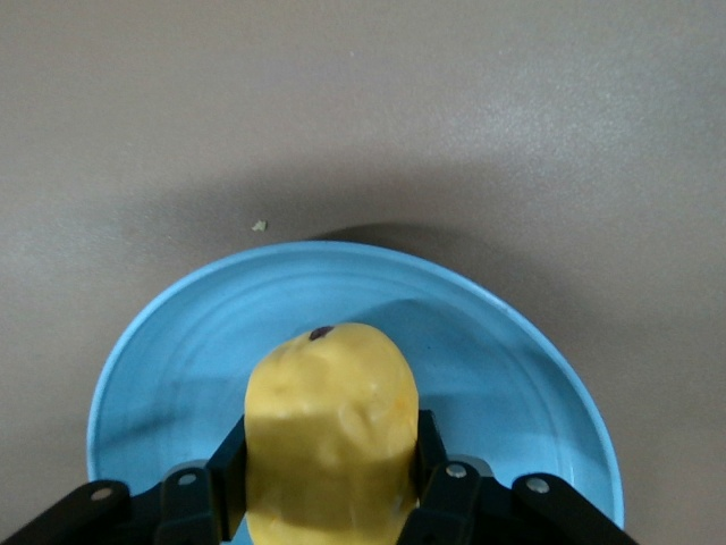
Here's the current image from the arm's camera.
hey which is further back, the spot at pixel x=508, y=35 or the spot at pixel x=47, y=353
Answer in a sentence.
Comparing the spot at pixel x=508, y=35 with the spot at pixel x=47, y=353, the object at greater depth is the spot at pixel x=47, y=353.
Where in the image can you see a yellow potato? If something is missing from the image, reply null.
x=331, y=420
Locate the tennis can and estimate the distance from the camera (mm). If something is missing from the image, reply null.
null
How far is the spot at pixel x=537, y=324 from me, looking through this camera? Answer in a sentence.
The distance from the camera to the spot at pixel x=537, y=324 comes out to 160 mm.
is there a small crumb here
yes
